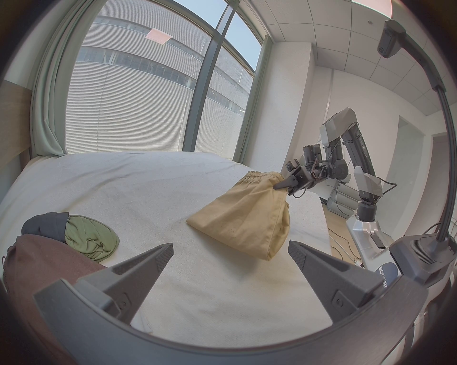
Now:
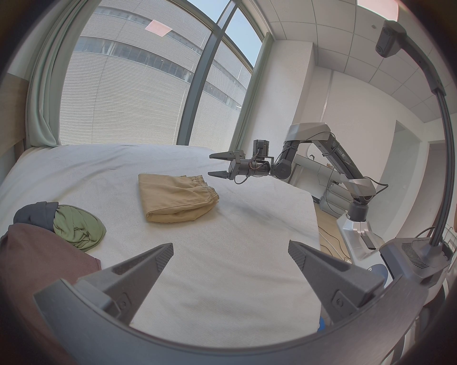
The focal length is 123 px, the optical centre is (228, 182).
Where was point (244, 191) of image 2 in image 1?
hidden
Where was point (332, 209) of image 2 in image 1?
[341, 211]
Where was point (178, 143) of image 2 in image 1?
[183, 149]
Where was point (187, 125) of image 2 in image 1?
[192, 131]
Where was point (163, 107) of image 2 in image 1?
[168, 114]
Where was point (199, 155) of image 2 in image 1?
[206, 161]
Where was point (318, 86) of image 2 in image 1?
[319, 86]
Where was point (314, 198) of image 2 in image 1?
[322, 199]
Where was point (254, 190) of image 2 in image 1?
hidden
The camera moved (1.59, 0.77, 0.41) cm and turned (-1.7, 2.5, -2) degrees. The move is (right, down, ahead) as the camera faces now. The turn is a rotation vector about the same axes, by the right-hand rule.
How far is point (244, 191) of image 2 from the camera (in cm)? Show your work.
Same point in image 1: hidden, so can't triangulate
Depth ≈ 64.1 cm
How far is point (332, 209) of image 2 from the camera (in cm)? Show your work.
Same point in image 1: (341, 211)
Lens distortion: too large to triangulate
Depth ≈ 182.9 cm
